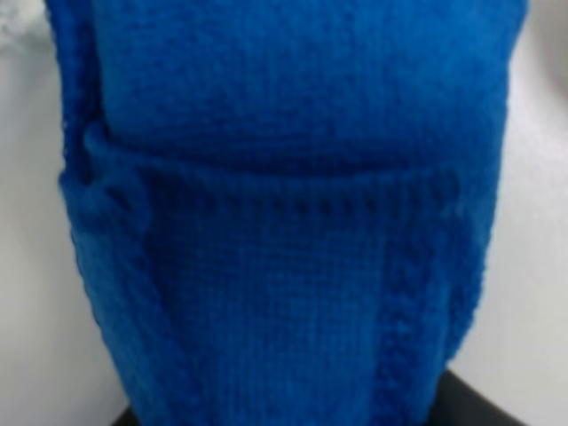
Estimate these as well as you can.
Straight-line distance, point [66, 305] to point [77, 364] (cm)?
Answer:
approx. 1.2 cm
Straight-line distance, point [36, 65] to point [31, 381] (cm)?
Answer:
approx. 5.9 cm
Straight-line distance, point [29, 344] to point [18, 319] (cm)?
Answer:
approx. 0.5 cm
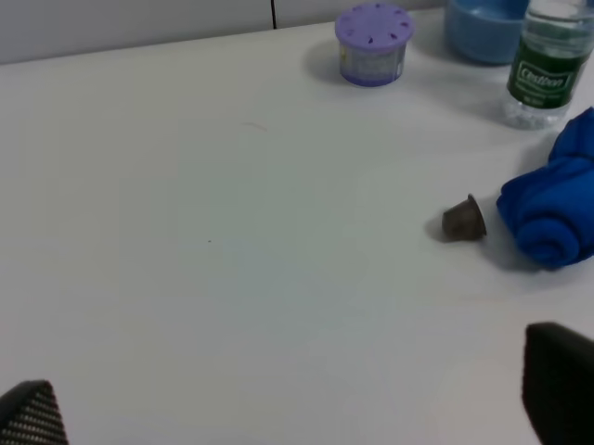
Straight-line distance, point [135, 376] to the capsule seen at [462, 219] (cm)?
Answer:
approx. 26.6 cm
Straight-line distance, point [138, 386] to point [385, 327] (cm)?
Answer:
approx. 17.3 cm
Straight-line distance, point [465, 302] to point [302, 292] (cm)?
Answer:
approx. 11.9 cm
